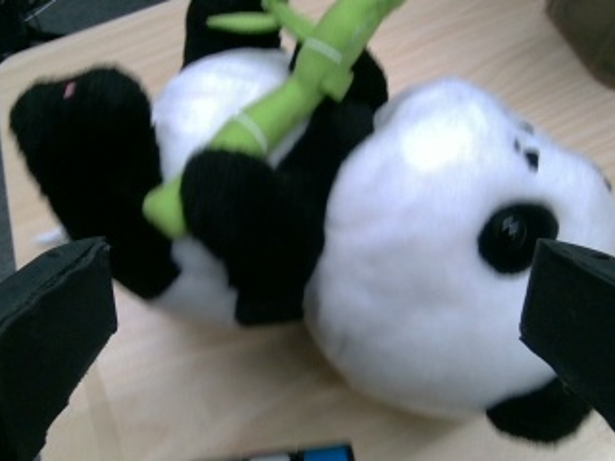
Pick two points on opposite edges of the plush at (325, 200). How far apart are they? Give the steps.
Real span: about 12.0 cm
Edge pixels: (275, 321), (381, 69)
Span in the image = sqrt((381 - 275)^2 + (321 - 69)^2) = 273 px
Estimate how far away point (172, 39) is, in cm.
36.7
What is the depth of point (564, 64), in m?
0.302
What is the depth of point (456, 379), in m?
0.132
